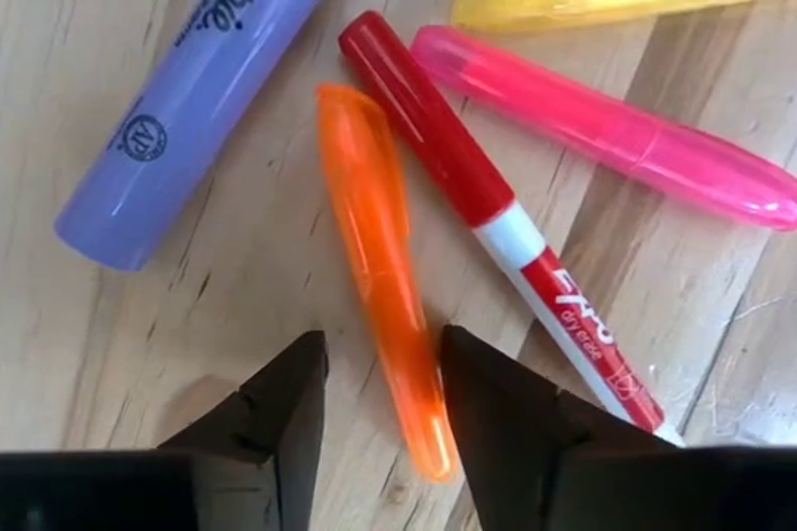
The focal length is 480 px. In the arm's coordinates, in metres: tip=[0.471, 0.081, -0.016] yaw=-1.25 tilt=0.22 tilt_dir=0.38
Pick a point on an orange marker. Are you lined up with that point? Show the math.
Orange marker: pixel (381, 266)
Going straight down, the gripper lands at: (386, 346)
Error right in the picture: about -0.003 m
Error up in the picture: about 0.020 m
Picture right, in the arm's axes = (cos(yaw), sin(yaw)) = (cos(-1.25), sin(-1.25)) = (0.315, -0.949)
Picture up, in the arm's axes = (-sin(yaw), cos(yaw)) = (0.949, 0.315)
Move = error right * picture right + error up * picture up = -0.003 * (0.315, -0.949) + 0.020 * (0.949, 0.315) = (0.018, 0.009) m
New position = tip + move = (0.471, 0.081) + (0.018, 0.009) = (0.489, 0.090) m
Length of the move = sqrt(0.018^2 + 0.009^2) = 0.02012 m
Lined up (within 0.02 m)? 0.02012 >= 0.02, so no
